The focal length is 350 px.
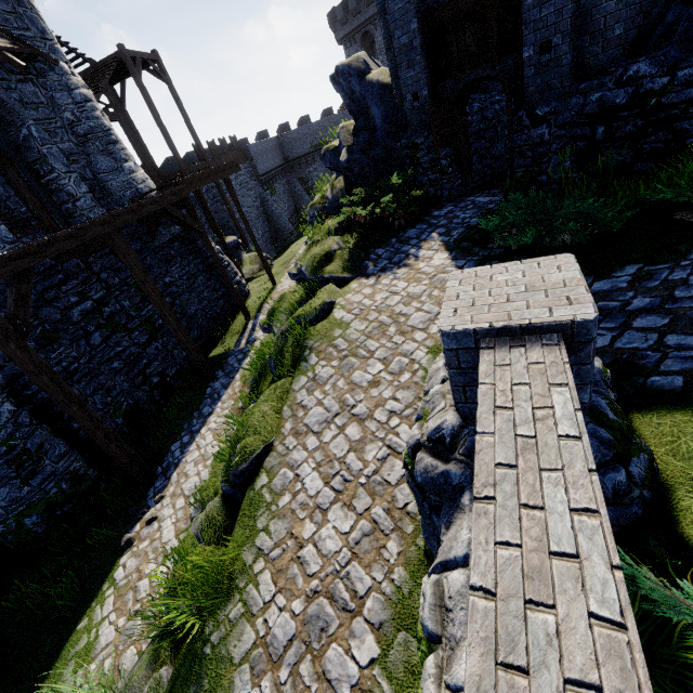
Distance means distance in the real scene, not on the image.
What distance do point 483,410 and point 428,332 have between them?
475 cm

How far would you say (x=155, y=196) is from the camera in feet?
36.7

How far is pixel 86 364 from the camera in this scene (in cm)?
1029

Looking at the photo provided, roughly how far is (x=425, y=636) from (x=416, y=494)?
1.15m

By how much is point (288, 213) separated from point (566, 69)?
111ft

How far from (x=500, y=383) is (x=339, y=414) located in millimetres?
4260

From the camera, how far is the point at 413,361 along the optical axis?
630 cm

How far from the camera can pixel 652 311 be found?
397cm

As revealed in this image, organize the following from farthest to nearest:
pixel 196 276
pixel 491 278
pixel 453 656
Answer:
pixel 196 276 > pixel 491 278 > pixel 453 656

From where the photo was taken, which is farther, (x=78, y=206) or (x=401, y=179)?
(x=78, y=206)

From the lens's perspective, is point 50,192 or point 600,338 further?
point 50,192

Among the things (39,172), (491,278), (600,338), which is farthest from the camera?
(39,172)

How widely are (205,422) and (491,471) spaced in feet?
33.0

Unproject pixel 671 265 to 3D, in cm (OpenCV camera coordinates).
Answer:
(410, -102, 437)

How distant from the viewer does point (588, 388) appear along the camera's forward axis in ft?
8.09

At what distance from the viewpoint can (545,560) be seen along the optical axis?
4.27 ft

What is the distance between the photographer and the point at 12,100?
1029cm

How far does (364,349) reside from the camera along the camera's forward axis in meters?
7.01

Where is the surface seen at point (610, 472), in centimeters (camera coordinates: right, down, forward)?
(182, 87, 239)

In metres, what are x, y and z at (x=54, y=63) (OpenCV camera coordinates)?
(-9.14, -8.87, 10.85)

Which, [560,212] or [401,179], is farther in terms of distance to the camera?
[401,179]

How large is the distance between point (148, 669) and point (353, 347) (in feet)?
18.8

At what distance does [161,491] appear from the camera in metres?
8.52
